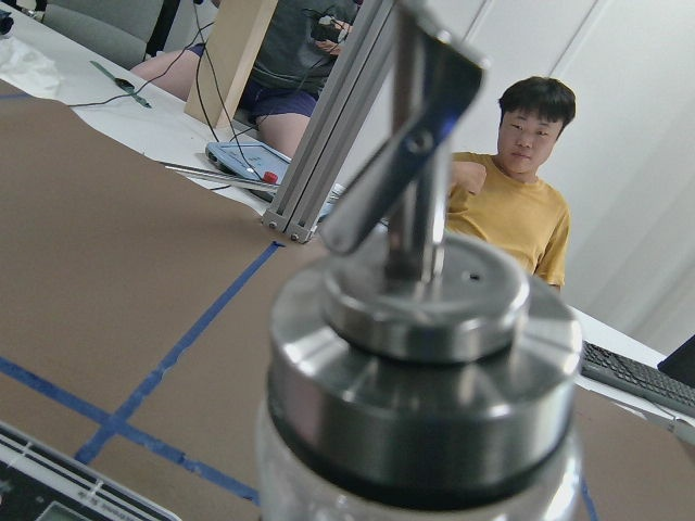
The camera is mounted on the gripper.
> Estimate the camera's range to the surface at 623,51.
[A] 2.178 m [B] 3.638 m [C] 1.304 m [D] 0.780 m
[A]
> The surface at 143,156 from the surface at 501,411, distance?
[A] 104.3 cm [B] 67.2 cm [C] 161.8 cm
[B]
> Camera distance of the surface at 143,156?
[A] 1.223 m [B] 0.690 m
[B]
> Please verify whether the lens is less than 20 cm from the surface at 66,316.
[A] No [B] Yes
[A]
